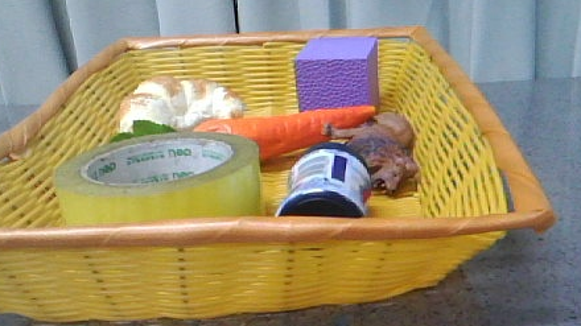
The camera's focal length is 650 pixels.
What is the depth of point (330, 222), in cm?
25.8
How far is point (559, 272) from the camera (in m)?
0.333
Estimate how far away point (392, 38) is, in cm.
58.6
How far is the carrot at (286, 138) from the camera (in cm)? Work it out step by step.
Actual size ≈ 2.8 cm
Edge pixels: (285, 115), (288, 153)
Apparent size = √((288 - 285)² + (153 - 115)²) = 38 px
Distance from the camera = focal length × actual size / apparent size = 650 × 2.8 / 38 = 47.9 cm
